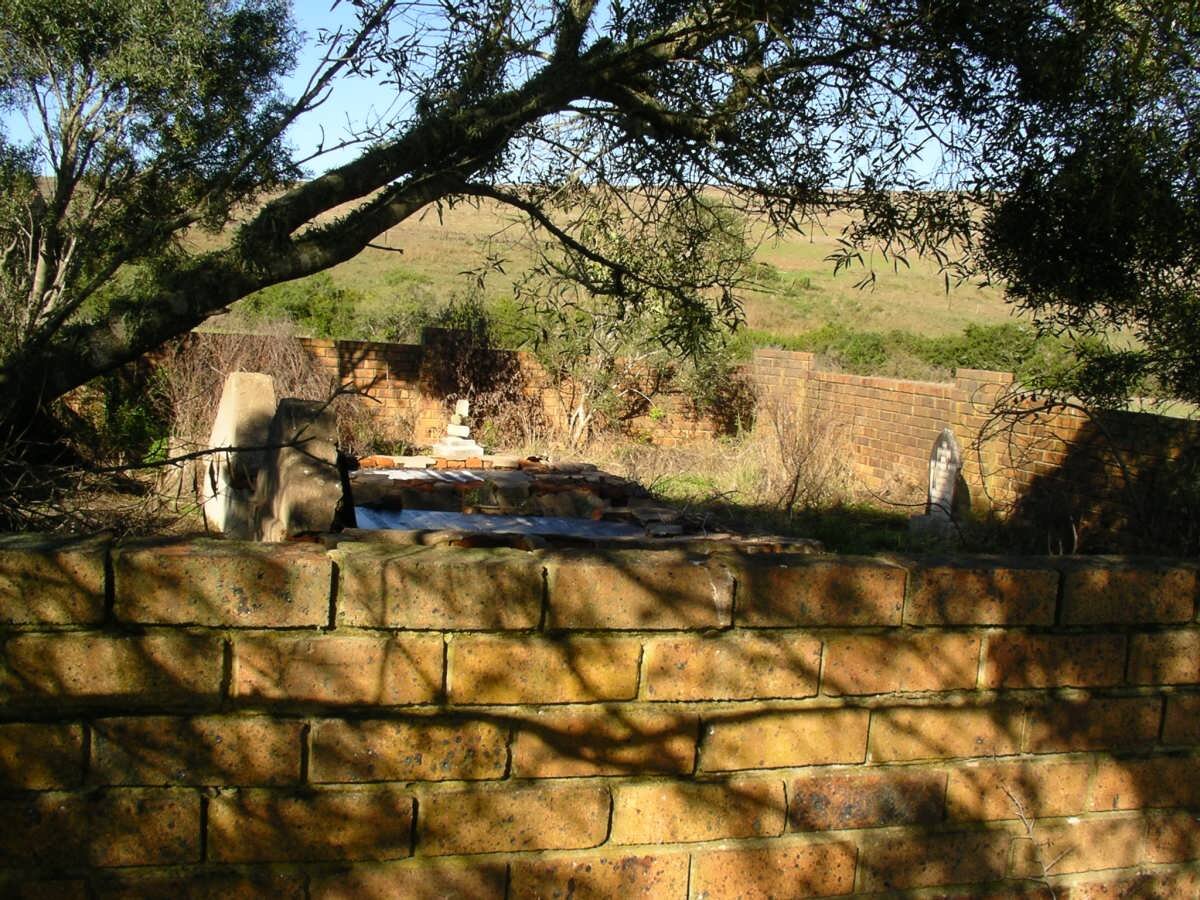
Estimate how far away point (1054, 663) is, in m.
1.70
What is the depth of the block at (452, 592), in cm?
146.8
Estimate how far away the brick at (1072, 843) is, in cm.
178.0
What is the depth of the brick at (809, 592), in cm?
161.4
